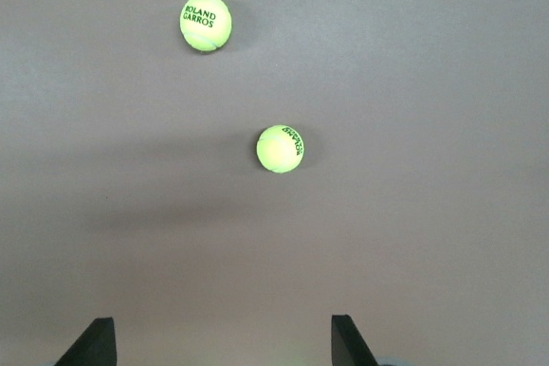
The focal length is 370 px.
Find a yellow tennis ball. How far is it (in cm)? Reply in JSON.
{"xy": [204, 16], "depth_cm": 45.5}
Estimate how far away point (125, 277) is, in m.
0.636
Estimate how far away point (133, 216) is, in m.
0.602
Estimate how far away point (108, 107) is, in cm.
55.2
